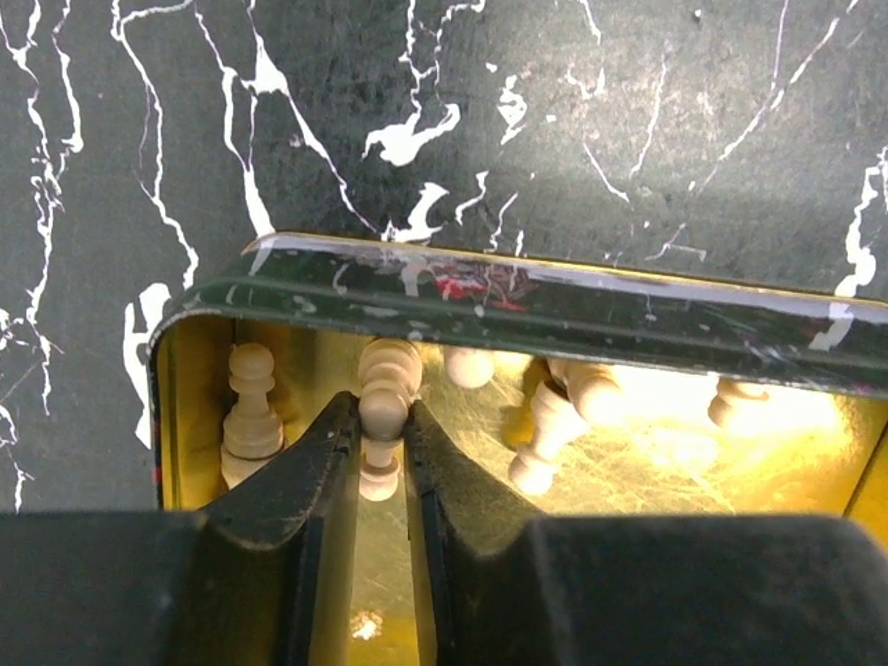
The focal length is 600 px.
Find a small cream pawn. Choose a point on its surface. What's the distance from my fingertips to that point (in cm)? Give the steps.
Where the fingertips would meet: pixel (380, 410), depth ≈ 14.9 cm
Small cream pawn: pixel (251, 429), depth ≈ 15.1 cm
Forward = object depth - fingertip depth = 15.1 - 14.9 = 0.2 cm
Right of the fingertips ≈ -3.2 cm
Down from the fingertips ≈ 0.5 cm
Straight-line distance = √(forward² + right² + down²) = √(0.2² + (-3.2)² + 0.5²) = 3.2 cm
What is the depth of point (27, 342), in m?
0.169
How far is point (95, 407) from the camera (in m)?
0.174
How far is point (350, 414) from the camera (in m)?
0.128
